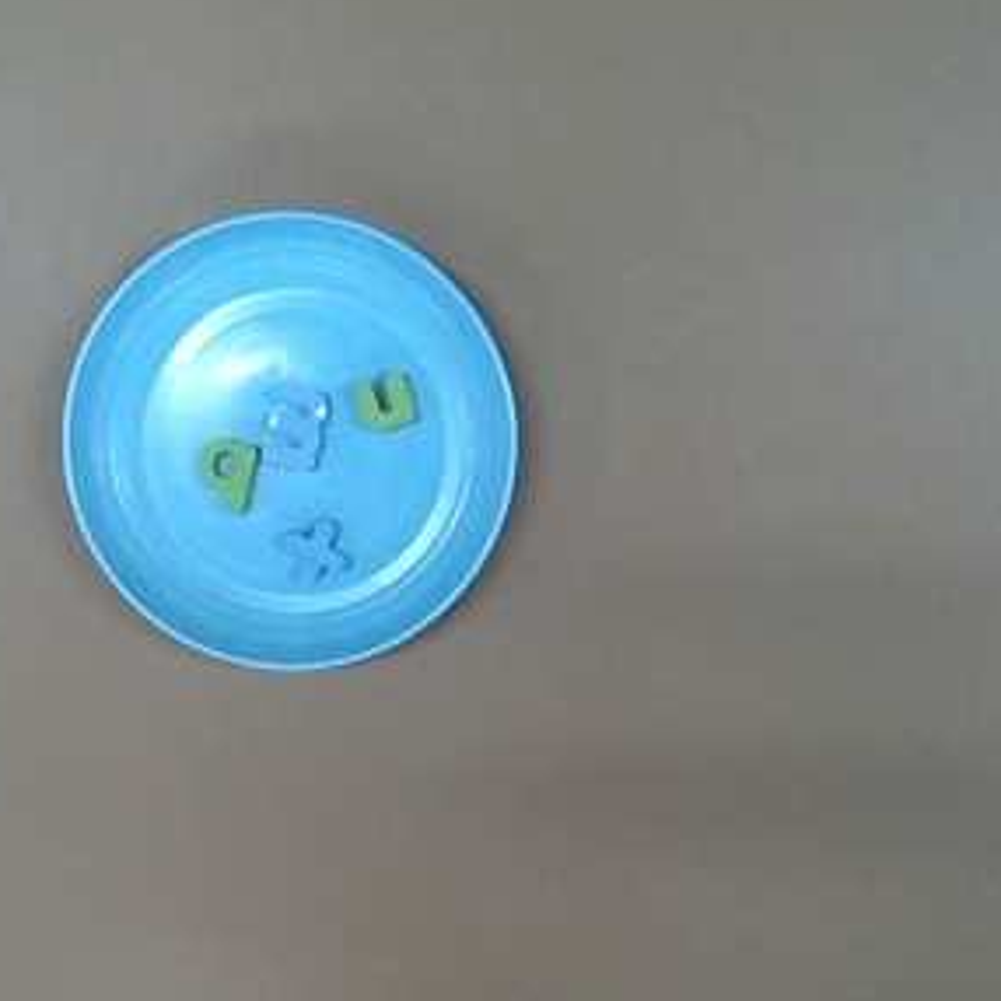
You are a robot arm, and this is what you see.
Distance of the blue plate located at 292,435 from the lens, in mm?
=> roughly 612 millimeters
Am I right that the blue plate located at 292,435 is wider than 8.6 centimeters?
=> yes
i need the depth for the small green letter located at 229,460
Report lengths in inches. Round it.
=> roughly 24 inches
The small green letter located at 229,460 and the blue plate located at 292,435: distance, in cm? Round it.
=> roughly 3 centimeters
